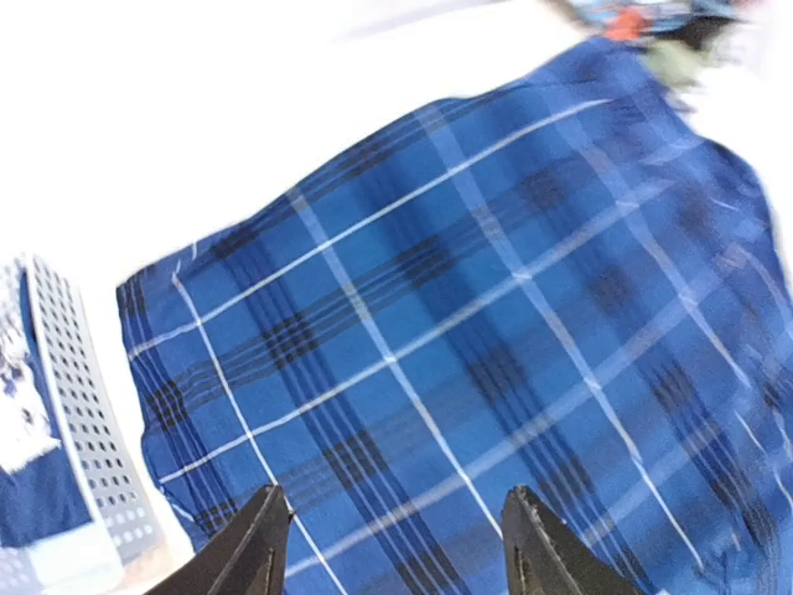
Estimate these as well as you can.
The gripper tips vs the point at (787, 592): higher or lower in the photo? The gripper tips are higher in the photo.
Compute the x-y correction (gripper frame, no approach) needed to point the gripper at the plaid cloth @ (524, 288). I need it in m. Shift 0.105 meters to the right and 0.049 meters down.
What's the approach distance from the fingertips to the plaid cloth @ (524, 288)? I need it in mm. 239 millimeters ahead.
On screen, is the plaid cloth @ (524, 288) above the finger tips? Yes.
